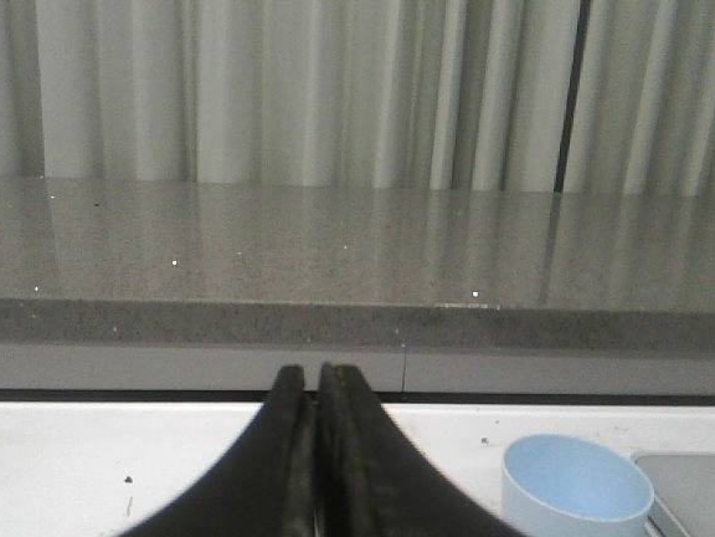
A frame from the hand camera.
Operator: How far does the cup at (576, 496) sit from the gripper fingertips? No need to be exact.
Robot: around 31 centimetres
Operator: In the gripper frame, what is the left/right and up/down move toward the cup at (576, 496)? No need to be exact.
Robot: 15 centimetres right, then 18 centimetres down
